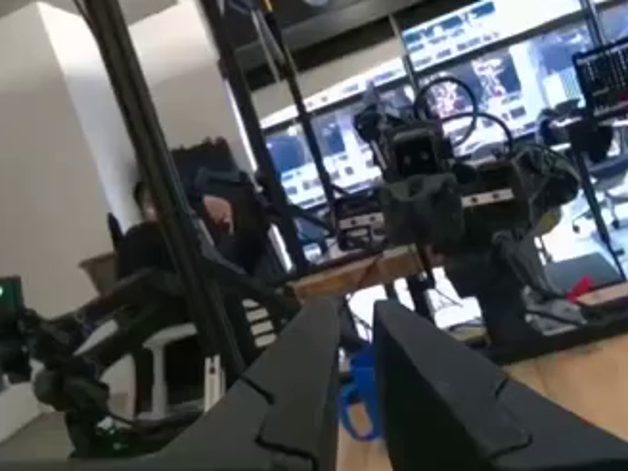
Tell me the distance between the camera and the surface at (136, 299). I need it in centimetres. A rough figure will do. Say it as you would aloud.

ninety-five centimetres

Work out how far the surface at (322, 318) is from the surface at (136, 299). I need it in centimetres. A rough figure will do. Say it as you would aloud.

ninety centimetres

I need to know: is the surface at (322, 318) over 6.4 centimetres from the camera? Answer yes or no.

yes

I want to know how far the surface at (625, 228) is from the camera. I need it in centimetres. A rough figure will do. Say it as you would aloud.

four hundred twelve centimetres

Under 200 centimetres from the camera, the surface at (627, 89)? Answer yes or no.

no

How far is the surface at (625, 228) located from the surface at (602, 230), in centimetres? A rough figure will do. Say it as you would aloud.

eighteen centimetres

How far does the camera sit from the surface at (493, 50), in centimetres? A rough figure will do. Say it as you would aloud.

four hundred thirty-one centimetres

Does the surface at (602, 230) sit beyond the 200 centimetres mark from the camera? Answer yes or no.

yes

